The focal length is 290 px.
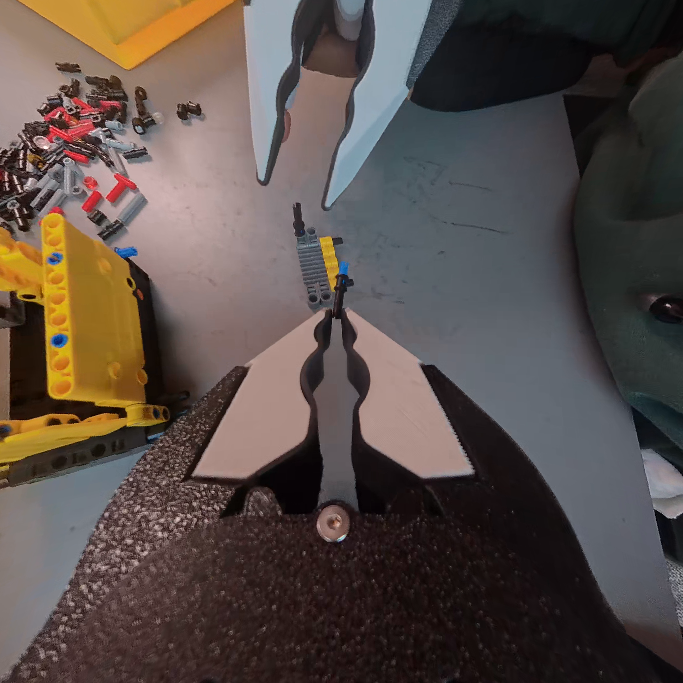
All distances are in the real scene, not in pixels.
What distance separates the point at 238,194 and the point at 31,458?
0.187 meters

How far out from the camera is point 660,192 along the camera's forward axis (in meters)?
0.163

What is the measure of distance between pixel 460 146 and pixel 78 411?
1.002ft

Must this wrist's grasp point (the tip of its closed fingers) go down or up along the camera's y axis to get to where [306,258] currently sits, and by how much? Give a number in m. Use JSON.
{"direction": "up", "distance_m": 0.040}

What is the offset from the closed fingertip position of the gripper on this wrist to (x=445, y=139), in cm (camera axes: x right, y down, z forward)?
(8.4, -14.9, 7.9)

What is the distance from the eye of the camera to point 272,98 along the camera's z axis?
0.130m

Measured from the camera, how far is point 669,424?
0.485 ft

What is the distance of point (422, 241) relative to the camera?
20.3 centimetres

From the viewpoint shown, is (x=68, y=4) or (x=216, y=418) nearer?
(x=216, y=418)

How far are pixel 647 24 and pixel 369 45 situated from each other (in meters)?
0.243

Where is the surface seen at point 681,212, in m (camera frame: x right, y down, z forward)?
(0.177, -0.067, 0.149)

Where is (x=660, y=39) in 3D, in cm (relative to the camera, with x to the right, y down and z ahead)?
(24.3, -23.0, 21.9)

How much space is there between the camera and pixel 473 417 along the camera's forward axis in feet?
0.256

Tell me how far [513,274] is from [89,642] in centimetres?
23.8

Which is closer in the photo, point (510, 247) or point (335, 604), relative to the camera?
point (335, 604)

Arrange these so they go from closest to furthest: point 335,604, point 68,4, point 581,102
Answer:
1. point 335,604
2. point 68,4
3. point 581,102

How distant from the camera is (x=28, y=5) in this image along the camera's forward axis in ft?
0.788

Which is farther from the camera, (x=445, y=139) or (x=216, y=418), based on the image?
(x=445, y=139)

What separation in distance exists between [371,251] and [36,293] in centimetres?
18.1

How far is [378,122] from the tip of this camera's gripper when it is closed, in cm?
9.4

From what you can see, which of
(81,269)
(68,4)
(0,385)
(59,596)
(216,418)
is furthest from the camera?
(68,4)

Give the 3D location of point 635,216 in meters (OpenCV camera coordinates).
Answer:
(0.174, -0.074, 0.169)

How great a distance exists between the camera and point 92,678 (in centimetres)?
3.6

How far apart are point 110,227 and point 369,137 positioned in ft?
0.561

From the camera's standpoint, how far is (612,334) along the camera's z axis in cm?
16.4

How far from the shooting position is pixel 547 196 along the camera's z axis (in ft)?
0.723

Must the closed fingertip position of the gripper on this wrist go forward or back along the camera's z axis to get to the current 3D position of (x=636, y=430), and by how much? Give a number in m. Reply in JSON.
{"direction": "forward", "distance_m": 0.019}
